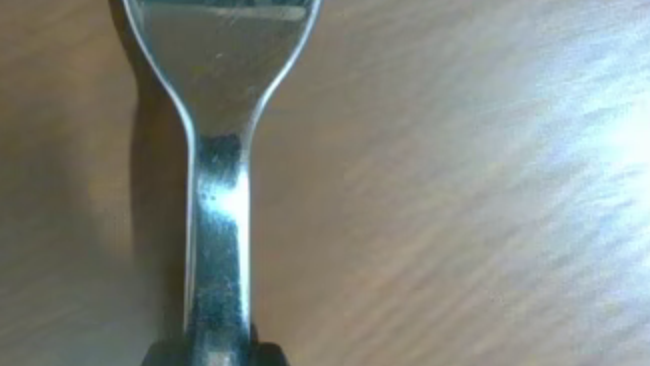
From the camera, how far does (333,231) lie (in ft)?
0.32

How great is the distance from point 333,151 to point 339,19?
0.02 m

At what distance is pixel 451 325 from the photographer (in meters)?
0.10

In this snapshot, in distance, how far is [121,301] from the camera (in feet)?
0.31

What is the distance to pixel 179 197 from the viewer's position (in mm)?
91

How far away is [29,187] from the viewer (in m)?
0.09

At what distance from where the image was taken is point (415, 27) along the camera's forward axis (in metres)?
0.09

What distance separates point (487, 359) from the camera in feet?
0.35

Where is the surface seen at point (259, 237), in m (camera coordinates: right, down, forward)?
(-0.010, 0.008, 0.094)

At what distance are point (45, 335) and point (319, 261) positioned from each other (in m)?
0.04

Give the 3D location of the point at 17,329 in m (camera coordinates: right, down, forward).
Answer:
(-0.047, 0.023, 0.095)

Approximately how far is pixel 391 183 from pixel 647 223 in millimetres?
37

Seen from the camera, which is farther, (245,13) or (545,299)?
(545,299)

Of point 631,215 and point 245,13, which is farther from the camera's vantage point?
point 631,215

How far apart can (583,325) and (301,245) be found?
0.145 ft

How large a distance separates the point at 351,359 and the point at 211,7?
0.06m

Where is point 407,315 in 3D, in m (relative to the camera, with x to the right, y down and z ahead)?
(0.012, 0.020, 0.102)

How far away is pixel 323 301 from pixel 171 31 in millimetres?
46

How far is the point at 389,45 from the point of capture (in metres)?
0.09

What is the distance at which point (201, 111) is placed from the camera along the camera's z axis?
0.265 ft
